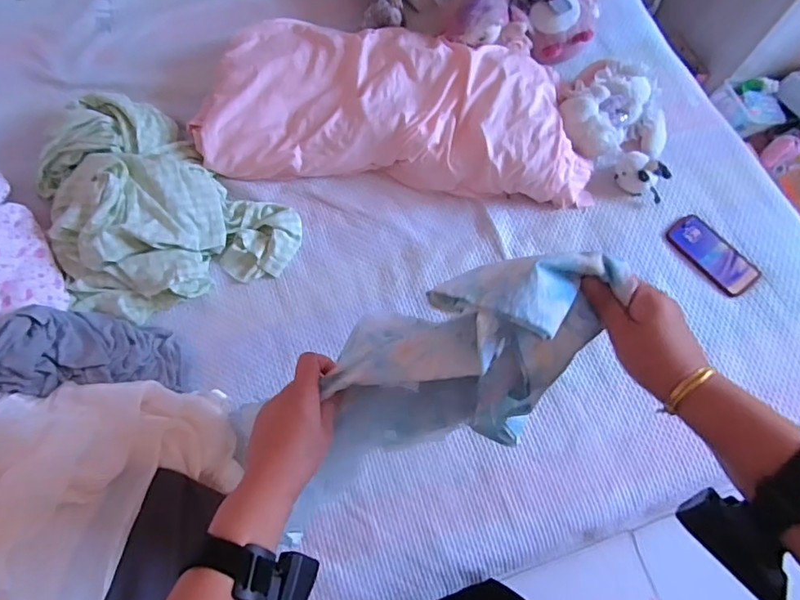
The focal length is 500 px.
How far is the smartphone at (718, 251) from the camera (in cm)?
98.6
